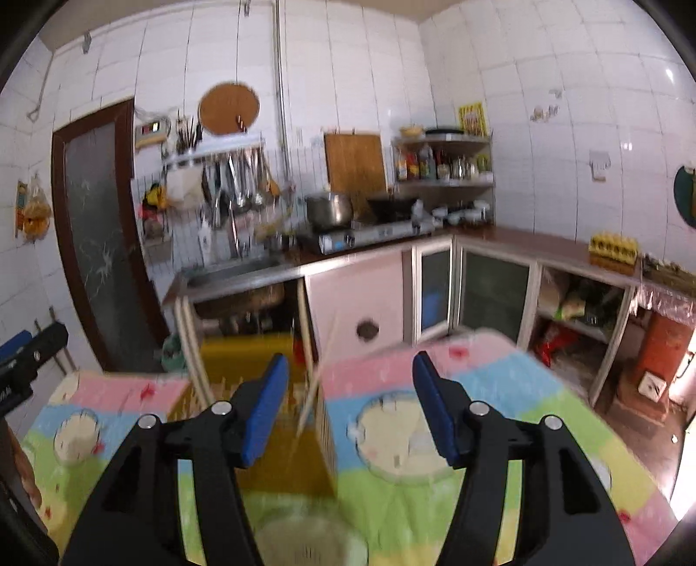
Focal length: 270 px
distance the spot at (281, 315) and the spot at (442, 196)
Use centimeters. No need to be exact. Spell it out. one hundred fifty-nine centimetres
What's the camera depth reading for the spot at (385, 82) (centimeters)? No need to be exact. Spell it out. one hundred sixty-one centimetres
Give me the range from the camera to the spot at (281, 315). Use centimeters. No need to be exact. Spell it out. one hundred fifty-one centimetres
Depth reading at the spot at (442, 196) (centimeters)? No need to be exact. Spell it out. two hundred six centimetres
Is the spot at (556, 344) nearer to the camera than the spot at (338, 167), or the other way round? the spot at (556, 344)
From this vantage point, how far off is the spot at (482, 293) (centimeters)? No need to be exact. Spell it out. one hundred forty-two centimetres
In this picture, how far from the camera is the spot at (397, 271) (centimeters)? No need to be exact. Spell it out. one hundred forty-two centimetres
